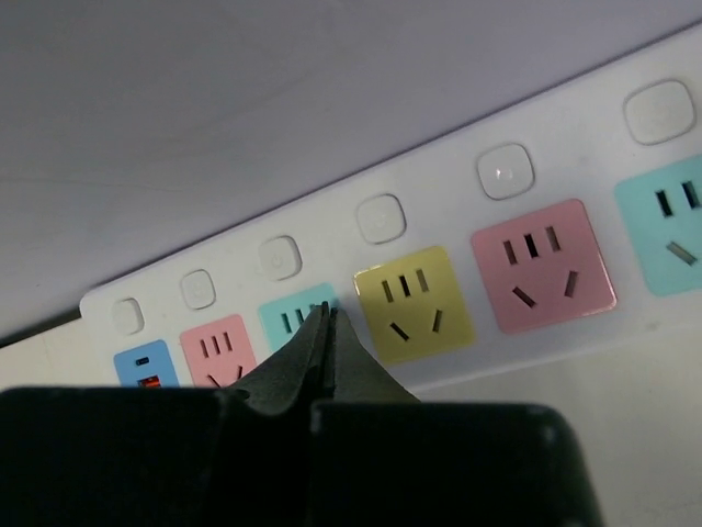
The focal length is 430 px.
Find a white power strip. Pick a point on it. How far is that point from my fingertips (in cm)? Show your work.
Where the fingertips would meet: pixel (332, 317), depth: about 14.9 cm
White power strip: pixel (600, 142), depth: about 11.9 cm
Ahead = object depth - fingertip depth = 11.9 - 14.9 = -3.0 cm
Right of the fingertips: about 7.6 cm
Down from the fingertips: about -5.3 cm
Total distance = sqrt(ahead^2 + right^2 + down^2) = sqrt((-3.0)^2 + 7.6^2 + (-5.3)^2) = 9.7 cm
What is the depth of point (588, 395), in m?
0.151
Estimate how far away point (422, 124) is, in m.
0.120
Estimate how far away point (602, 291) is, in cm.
12.2
